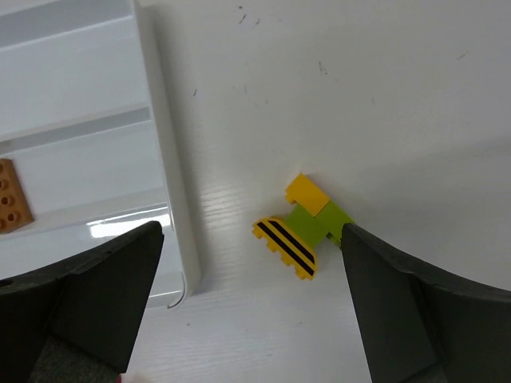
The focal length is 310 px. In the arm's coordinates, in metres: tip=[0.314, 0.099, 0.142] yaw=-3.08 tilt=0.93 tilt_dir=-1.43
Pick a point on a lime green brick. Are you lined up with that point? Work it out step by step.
Lime green brick: at (311, 231)
Spot straight below the gripper: (268, 220)
Error right in the picture ≈ 0.034 m
Error up in the picture ≈ -0.008 m
Picture right, in the arm's axes = (cos(yaw), sin(yaw)) = (cos(-3.08), sin(-3.08)) = (-0.998, -0.062)
Picture up, in the arm's axes = (-sin(yaw), cos(yaw)) = (0.062, -0.998)
Move = error right × picture right + error up × picture up = 0.034 × (-0.998, -0.062) + (-0.008) × (0.062, -0.998) = (-0.034, 0.006) m
Target = tip + move = (0.314, 0.099) + (-0.034, 0.006) = (0.280, 0.105) m
Length of the move = √((-0.034)² + 0.006²) = 0.035 m
Lined up (within 0.02 m)? 0.035 ≥ 0.02, so no
